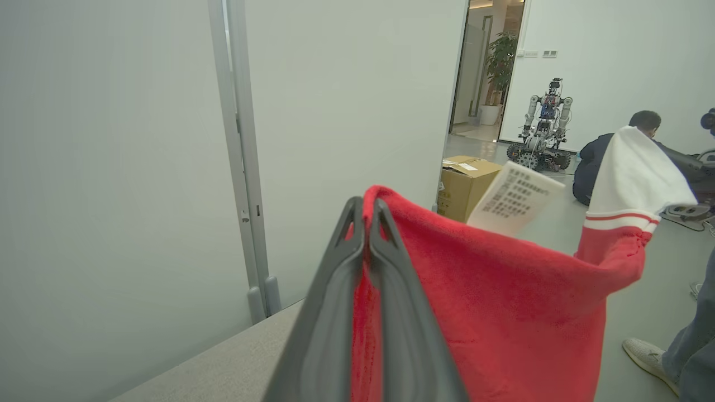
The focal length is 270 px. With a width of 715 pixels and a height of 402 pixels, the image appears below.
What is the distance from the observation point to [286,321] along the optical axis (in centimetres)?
51.2

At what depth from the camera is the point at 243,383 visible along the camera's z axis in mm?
405

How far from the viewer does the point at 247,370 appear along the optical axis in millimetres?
424

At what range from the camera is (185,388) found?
1.297 ft

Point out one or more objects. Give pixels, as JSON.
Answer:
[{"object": "seated person", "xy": [589, 169]}, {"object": "cardboard box", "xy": [467, 184]}, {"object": "shoe", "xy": [648, 358]}, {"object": "red cloth", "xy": [503, 302]}]
